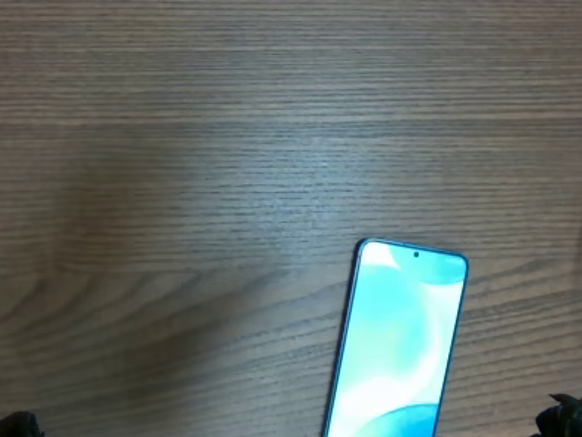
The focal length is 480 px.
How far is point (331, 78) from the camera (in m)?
0.30
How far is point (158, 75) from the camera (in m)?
0.28
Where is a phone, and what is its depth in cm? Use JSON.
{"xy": [410, 277], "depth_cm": 31.0}
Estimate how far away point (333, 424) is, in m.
0.32
